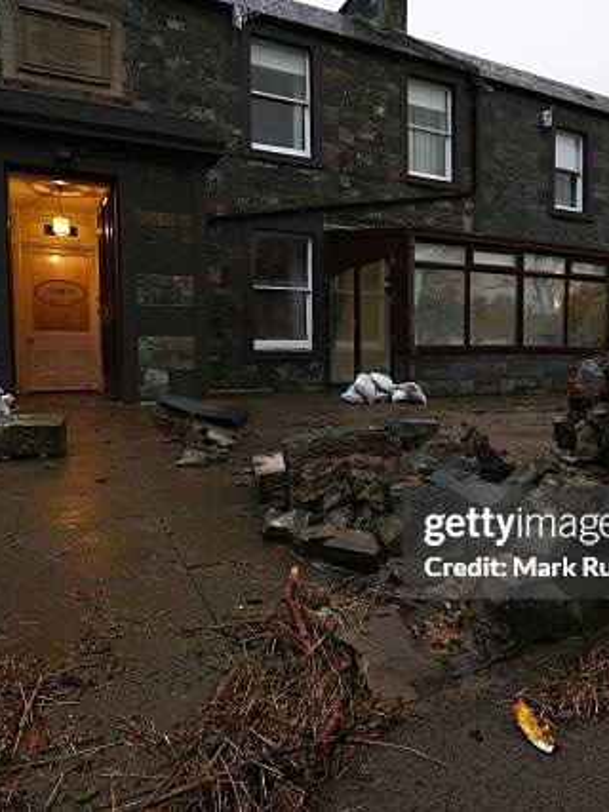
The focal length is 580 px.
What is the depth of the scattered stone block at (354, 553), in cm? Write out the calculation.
Opposite edges: (322, 541), (382, 559)
Physical size ≈ 30.3 cm
Size in pixels = sqrt((382 - 322)^2 + (559 - 541)^2) = 63 px
Depth = focal length * physical size / size in pixels = 580 * 30.3 / 63 = 279.0 cm
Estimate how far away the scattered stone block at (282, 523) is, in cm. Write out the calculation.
Opposite edges: (263, 525), (307, 524)
Physical size ≈ 23.6 cm
Size in pixels = sqrt((307 - 263)^2 + (525 - 524)^2) = 44 px
Depth = focal length * physical size / size in pixels = 580 * 23.6 / 44 = 311.1 cm
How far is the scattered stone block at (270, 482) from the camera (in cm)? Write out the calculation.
Opposite edges: (267, 453), (275, 506)
Physical size ≈ 33.4 cm
Size in pixels = sqrt((275 - 267)^2 + (506 - 453)^2) = 54 px
Depth = focal length * physical size / size in pixels = 580 * 33.4 / 54 = 358.7 cm
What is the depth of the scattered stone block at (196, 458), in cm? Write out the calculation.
Opposite edges: (177, 458), (217, 458)
Physical size ≈ 32.7 cm
Size in pixels = 217 - 177 = 40 px
Depth = focal length * physical size / size in pixels = 580 * 32.7 / 40 = 474.1 cm
